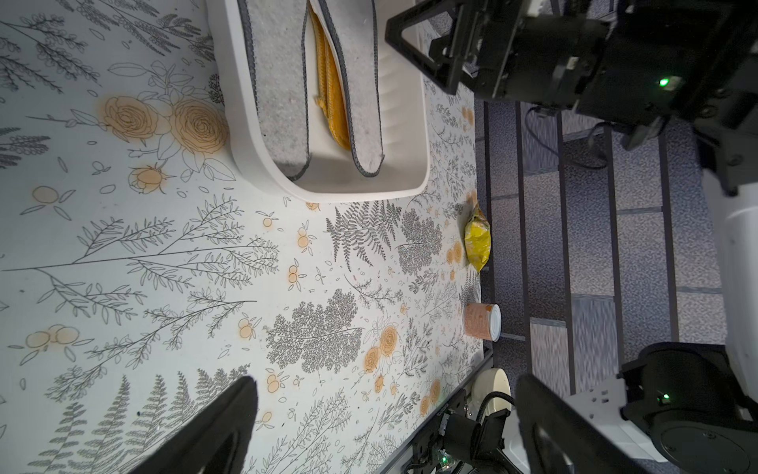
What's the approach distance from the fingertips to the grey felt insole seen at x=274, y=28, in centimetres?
21.5

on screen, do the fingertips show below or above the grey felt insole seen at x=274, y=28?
Below.

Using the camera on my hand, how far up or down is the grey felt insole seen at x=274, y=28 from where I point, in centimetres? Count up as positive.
13.3

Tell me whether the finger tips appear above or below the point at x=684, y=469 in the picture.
Above.

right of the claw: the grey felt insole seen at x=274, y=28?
No.

